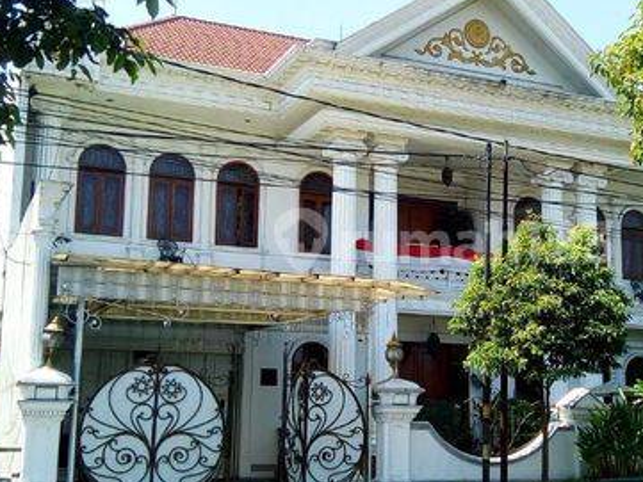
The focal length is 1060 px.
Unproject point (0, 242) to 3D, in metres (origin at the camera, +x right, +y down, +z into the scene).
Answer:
(-5.87, 0.03, 20.43)

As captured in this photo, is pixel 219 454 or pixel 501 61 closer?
pixel 219 454

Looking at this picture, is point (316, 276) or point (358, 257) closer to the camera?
point (316, 276)

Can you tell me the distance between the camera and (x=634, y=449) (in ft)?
48.9

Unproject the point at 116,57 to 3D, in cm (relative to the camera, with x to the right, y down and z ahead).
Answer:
(-104, -94, 559)

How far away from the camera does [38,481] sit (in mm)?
13415

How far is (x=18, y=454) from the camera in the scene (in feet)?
47.9

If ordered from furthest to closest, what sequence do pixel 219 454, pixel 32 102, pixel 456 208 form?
1. pixel 456 208
2. pixel 32 102
3. pixel 219 454

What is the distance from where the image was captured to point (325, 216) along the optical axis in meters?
21.7

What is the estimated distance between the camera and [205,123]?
2049cm

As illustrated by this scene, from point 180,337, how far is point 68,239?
2.97 meters

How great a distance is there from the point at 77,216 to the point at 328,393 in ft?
22.8

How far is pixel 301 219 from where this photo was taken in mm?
21545

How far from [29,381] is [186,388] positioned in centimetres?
201

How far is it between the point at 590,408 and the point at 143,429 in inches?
265

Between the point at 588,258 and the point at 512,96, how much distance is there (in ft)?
22.3

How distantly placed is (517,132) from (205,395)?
9.53 metres

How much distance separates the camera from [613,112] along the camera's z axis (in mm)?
21545

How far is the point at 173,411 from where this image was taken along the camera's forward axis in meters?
14.3

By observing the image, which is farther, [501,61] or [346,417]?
[501,61]

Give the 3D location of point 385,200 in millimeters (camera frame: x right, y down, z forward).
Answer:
(1213, -775, 20072)

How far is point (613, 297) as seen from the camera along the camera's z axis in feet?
47.2

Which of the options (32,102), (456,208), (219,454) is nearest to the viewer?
(219,454)
